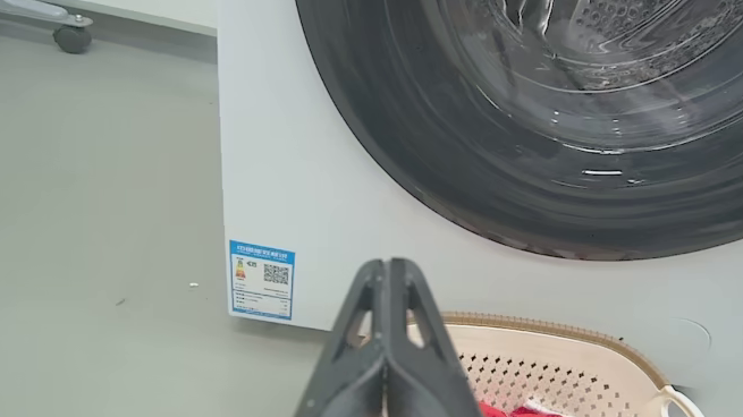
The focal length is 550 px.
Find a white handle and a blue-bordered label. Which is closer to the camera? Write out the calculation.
White handle: pixel (674, 397), depth: about 49.2 cm
Blue-bordered label: pixel (260, 266), depth: about 61.3 cm
Comparison: 49.2 < 61.3
Closer to the camera: white handle
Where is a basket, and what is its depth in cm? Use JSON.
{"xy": [563, 366], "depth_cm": 55.7}
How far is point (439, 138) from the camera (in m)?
0.461
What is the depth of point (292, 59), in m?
0.456
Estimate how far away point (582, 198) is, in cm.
48.1
